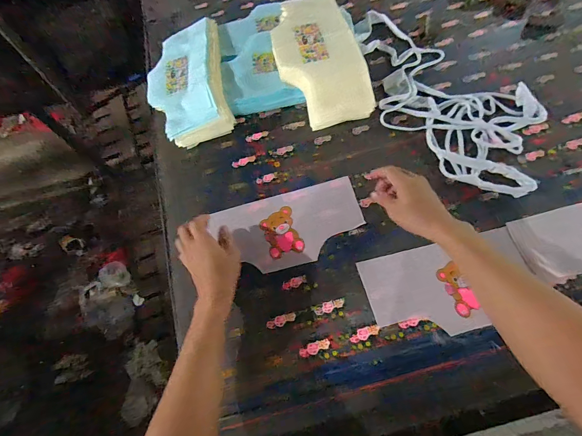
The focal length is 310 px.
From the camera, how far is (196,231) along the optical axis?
47.0 centimetres

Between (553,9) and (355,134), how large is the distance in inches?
20.33

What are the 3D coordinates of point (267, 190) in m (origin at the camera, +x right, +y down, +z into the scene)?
(-0.043, -0.051, 0.579)

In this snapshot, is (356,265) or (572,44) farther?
(572,44)

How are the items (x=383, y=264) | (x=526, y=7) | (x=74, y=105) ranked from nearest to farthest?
1. (x=383, y=264)
2. (x=526, y=7)
3. (x=74, y=105)

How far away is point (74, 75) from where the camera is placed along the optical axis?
1.589 metres

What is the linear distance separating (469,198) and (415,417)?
1.137 ft

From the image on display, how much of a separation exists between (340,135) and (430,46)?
0.292m

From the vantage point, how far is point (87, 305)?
1.337 metres

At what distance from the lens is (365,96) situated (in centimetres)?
60.1

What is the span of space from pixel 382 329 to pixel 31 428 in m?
1.329

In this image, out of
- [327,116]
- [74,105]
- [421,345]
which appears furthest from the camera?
[74,105]

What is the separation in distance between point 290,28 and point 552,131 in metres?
0.524

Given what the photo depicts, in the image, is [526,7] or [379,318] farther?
[526,7]

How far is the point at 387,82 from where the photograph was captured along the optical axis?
2.118 feet

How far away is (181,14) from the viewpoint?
802 mm

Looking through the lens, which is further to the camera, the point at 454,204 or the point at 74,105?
the point at 74,105

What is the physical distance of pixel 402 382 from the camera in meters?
0.434

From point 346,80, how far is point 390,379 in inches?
19.93

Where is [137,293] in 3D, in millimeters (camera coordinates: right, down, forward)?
(-723, 353, 1479)

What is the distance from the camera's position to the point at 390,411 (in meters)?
0.423

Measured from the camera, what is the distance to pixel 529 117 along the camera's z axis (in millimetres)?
575

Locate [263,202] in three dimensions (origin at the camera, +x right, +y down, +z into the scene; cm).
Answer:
(-5.1, -2.7, 56.9)
